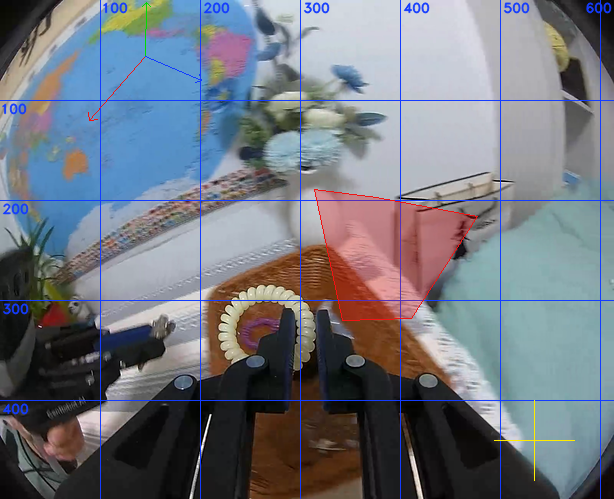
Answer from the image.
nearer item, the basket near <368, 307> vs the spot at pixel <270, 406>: the spot at pixel <270, 406>
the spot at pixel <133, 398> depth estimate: 25.6 cm
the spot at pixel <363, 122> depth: 38.2 cm
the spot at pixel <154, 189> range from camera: 38.9 cm
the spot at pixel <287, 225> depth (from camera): 49.0 cm
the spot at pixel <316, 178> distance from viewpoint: 34.6 cm
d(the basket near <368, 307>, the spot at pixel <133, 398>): 39.7 cm
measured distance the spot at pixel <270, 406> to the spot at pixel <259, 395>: 0.5 cm
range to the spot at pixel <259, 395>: 6.7 cm
